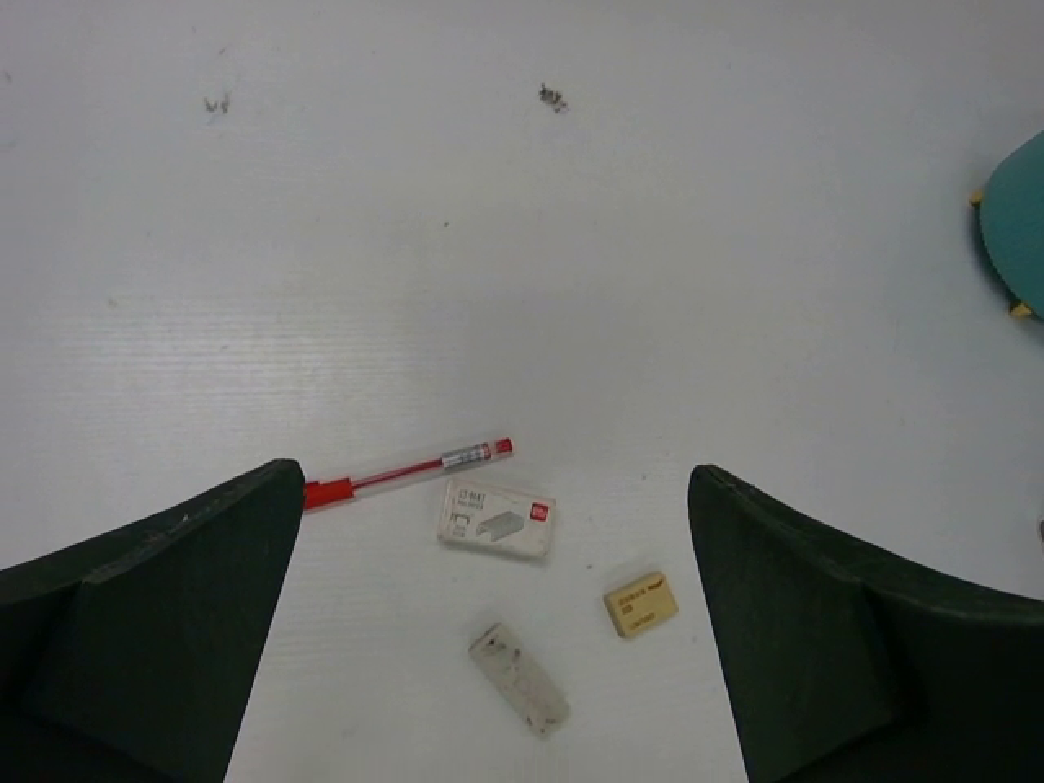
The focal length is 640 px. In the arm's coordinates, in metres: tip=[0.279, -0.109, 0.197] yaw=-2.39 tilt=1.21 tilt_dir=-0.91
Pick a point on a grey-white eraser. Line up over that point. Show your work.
Grey-white eraser: pixel (498, 651)
Going straight down, the gripper lands at: (418, 543)
Offset right in the image ≈ 0.039 m
Offset up in the image ≈ -0.050 m
Image right, in the arm's axes = (cos(yaw), sin(yaw)) = (cos(-2.39), sin(-2.39)) = (-0.731, -0.683)
Image up, in the arm's axes = (-sin(yaw), cos(yaw)) = (0.683, -0.731)
Move = offset right · image right + offset up · image up = 0.039 · (-0.731, -0.683) + (-0.050) · (0.683, -0.731) = (-0.063, 0.010) m
New position = tip + move = (0.279, -0.109) + (-0.063, 0.010) = (0.216, -0.099) m
Length of the move = √((-0.063)² + 0.010²) = 0.064 m
Lined up before moving (within 0.02 m)? 0.064 ≥ 0.02, so no
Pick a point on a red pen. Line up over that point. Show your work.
Red pen: pixel (320, 493)
Going straight down, the gripper lands at: (418, 543)
Offset right in the image ≈ -0.049 m
Offset up in the image ≈ 0.021 m
Image right, in the arm's axes = (cos(yaw), sin(yaw)) = (cos(-2.39), sin(-2.39)) = (-0.731, -0.683)
Image up, in the arm's axes = (-sin(yaw), cos(yaw)) = (0.683, -0.731)
Move = offset right · image right + offset up · image up = -0.049 · (-0.731, -0.683) + 0.021 · (0.683, -0.731) = (0.050, 0.018) m
New position = tip + move = (0.279, -0.109) + (0.050, 0.018) = (0.329, -0.091) m
Length of the move = √(0.050² + 0.018²) = 0.053 m
Lined up before moving (within 0.02 m)? 0.053 ≥ 0.02, so no
